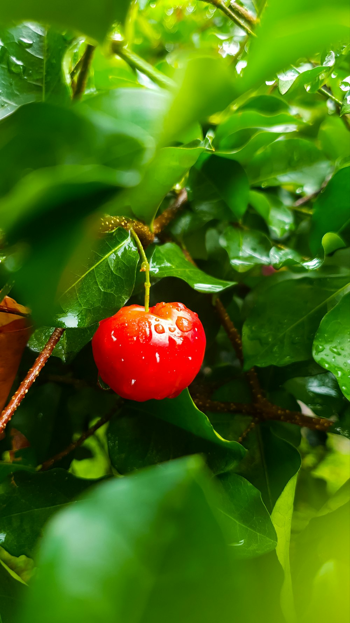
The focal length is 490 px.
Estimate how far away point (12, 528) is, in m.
0.095
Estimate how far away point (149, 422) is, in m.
0.110
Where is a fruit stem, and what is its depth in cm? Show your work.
Pixel: (143, 268)
Endpoints: (131, 227), (147, 312)
Size in pixels = sqrt((147 - 131)^2 + (312 - 227)^2) = 86 px
Physical size: about 1.7 cm
Depth = focal length * physical size / size in pixels = 490 * 1.7 / 86 = 9.7 cm
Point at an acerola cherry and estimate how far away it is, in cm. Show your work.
Pixel: (149, 350)
Endpoints: (96, 362), (204, 337)
Size in pixels = sqrt((204 - 96)^2 + (362 - 337)^2) = 111 px
Physical size: about 2.1 cm
Depth = focal length * physical size / size in pixels = 490 * 2.1 / 111 = 9.3 cm
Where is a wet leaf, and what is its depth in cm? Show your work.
Pixel: (183, 269)
Endpoints: (152, 254), (225, 289)
Size in pixels = sqrt((225 - 152)^2 + (289 - 254)^2) = 81 px
Physical size: about 1.7 cm
Depth = focal length * physical size / size in pixels = 490 * 1.7 / 81 = 10.3 cm
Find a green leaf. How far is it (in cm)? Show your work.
Pixel: (158, 443)
Endpoints: (107, 434), (235, 458)
Size in pixels = sqrt((235 - 107)^2 + (458 - 434)^2) = 130 px
Physical size: about 2.9 cm
Depth = focal length * physical size / size in pixels = 490 * 2.9 / 130 = 10.9 cm
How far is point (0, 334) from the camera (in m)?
0.097
